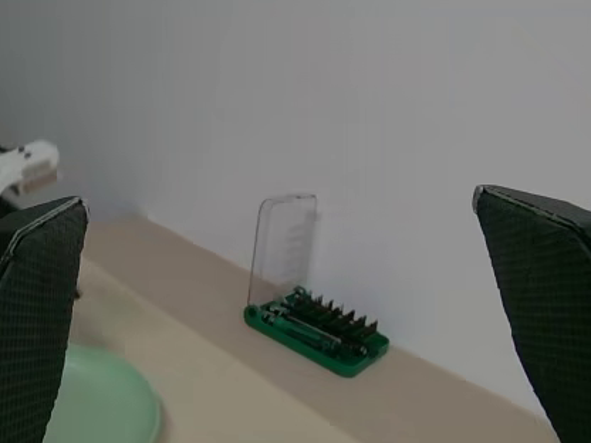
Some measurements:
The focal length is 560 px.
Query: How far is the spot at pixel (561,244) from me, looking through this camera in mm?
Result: about 81 millimeters
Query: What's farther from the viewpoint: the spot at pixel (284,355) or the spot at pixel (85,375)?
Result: the spot at pixel (284,355)
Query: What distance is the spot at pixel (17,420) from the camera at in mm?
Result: about 68 millimeters
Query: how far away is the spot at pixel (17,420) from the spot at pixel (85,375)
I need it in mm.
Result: about 463 millimeters
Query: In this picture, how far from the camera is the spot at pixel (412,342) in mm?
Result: about 715 millimeters
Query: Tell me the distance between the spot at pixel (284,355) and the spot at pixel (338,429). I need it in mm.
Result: about 126 millimeters
